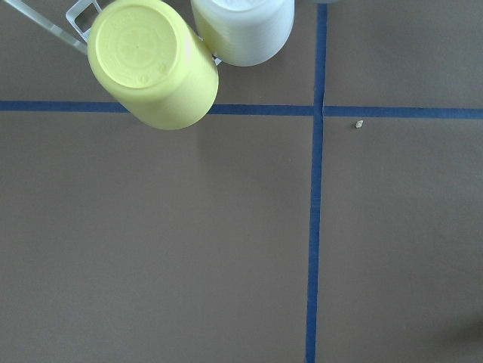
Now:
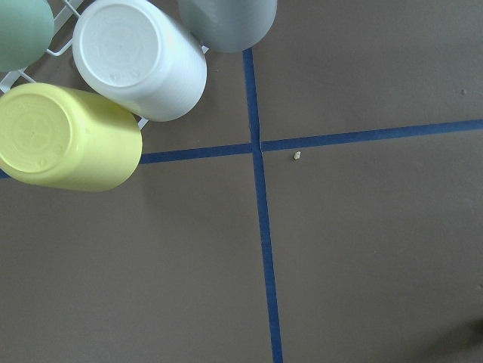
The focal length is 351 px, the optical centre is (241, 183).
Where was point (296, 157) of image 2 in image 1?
[358, 126]
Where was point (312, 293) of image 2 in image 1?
[355, 263]
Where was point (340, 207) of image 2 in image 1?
[395, 182]
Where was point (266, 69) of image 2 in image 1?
[339, 33]
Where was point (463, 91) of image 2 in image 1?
out of view
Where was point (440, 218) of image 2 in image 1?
out of view
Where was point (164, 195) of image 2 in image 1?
[218, 148]
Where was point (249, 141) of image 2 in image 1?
[312, 103]
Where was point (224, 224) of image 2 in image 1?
[275, 184]
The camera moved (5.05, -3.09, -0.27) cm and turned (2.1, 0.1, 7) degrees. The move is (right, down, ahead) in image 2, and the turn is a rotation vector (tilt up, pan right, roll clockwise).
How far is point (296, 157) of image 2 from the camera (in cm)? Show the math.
Match in image 1: (358, 126)
Lens distortion: small
With the camera's turn undone = (358, 126) rotated by (-2.1, -0.1, -7) degrees = (350, 125)
Shift in x = 350 - 296 = 54 px
Pixels from centre = 350 - 241 = 109 px
Depth = (focal length · move right - pixels from centre · move ahead) / shift = (351 · 5.05 - 109 · (-0.27)) / 54 = (1772.55 - (-29.43)) / 54 = 1801.98 / 54 = 33.4 cm
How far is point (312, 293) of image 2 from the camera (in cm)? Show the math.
Match in image 1: (355, 263)
Lens distortion: small
With the camera's turn undone = (355, 263) rotated by (-2.1, -0.1, -7) degrees = (365, 262)
Shift in x = 365 - 312 = 53 px
Pixels from centre = 365 - 241 = 124 px
Depth = (focal length · move right - pixels from centre · move ahead) / shift = (351 · 5.05 - 124 · (-0.27)) / 53 = (1772.55 - (-33.48)) / 53 = 1806.03 / 53 = 34.1 cm
